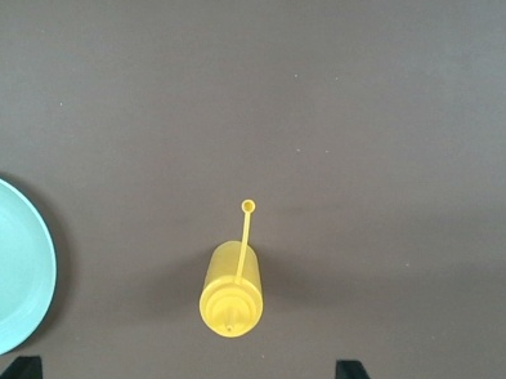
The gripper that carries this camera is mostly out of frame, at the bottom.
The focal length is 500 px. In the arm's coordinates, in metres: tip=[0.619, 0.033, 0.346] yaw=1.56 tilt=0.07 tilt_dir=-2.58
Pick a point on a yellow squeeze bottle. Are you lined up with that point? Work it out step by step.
Yellow squeeze bottle: at (232, 290)
Where the gripper would land: (225, 227)
Error right in the image ~ 0.009 m
Error up in the image ~ -0.026 m
Image right, in the arm's axes = (cos(yaw), sin(yaw)) = (cos(1.56), sin(1.56)) = (0.011, 1.000)
Image up, in the arm's axes = (-sin(yaw), cos(yaw)) = (-1.000, 0.011)
Move = error right * image right + error up * image up = 0.009 * (0.011, 1.000) + (-0.026) * (-1.000, 0.011) = (0.026, 0.009) m
Goal = tip + move = (0.619, 0.033) + (0.026, 0.009) = (0.645, 0.042) m
Length of the move = sqrt(0.026**2 + 0.009**2) = 0.028 m
Lined up (within 0.02 m)? 0.028 >= 0.02, so no
